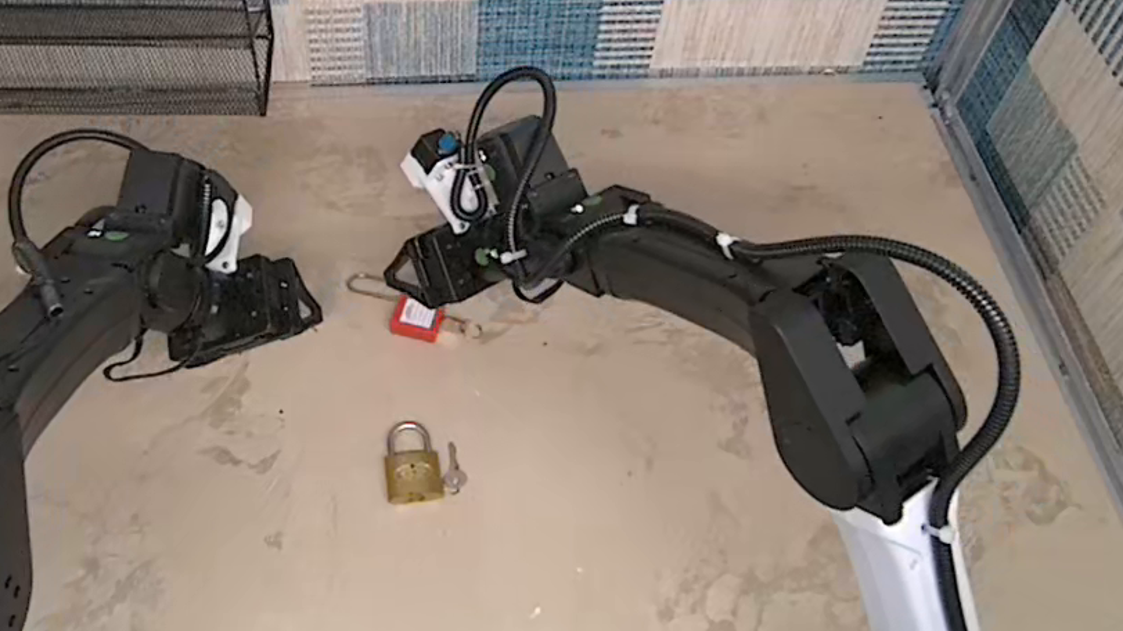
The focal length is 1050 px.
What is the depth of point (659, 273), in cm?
71.0
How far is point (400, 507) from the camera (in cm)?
91.1
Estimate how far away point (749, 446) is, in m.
0.95
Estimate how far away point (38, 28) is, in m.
1.19
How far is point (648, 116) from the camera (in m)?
1.22
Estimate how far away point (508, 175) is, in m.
0.85
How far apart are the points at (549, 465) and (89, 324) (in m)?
0.47
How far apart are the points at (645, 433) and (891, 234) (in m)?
0.38
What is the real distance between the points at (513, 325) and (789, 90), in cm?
49.5
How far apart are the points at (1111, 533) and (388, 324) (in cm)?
65.4
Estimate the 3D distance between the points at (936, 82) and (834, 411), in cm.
84.3
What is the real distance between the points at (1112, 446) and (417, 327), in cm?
66.8
